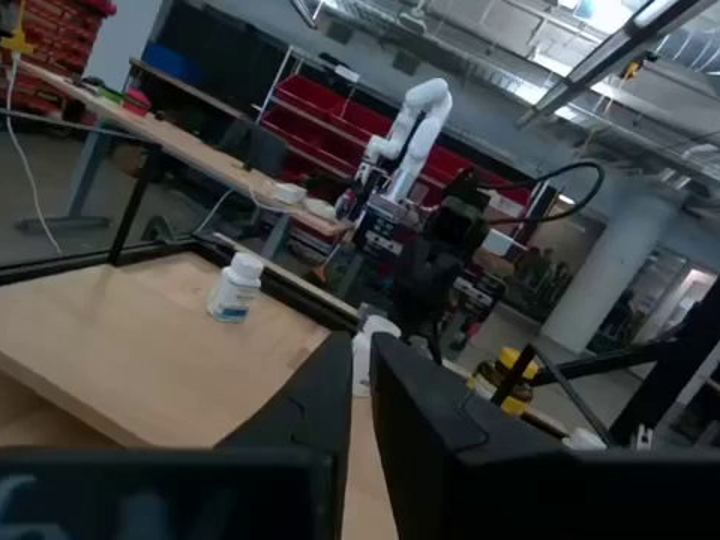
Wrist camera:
Depth estimate for the spot at pixel (539, 320), please. [m]
Approx. 4.77 metres
Compare the depth of the spot at pixel (647, 419) and the spot at pixel (323, 41); which is closer to the camera?
The spot at pixel (647, 419)
which is deeper the spot at pixel (560, 53) or the spot at pixel (53, 170)
The spot at pixel (560, 53)
Measure the spot at pixel (53, 170) to the spot at pixel (539, 320), straight line. [m]
Approx. 4.34 metres
What is the distance between the spot at pixel (209, 84) and the spot at pixel (323, 41), measured point to point? [m]
Approx. 1.15 metres
Give the depth of the spot at pixel (209, 84) relative to the camera. [m]
Approx. 4.24 metres
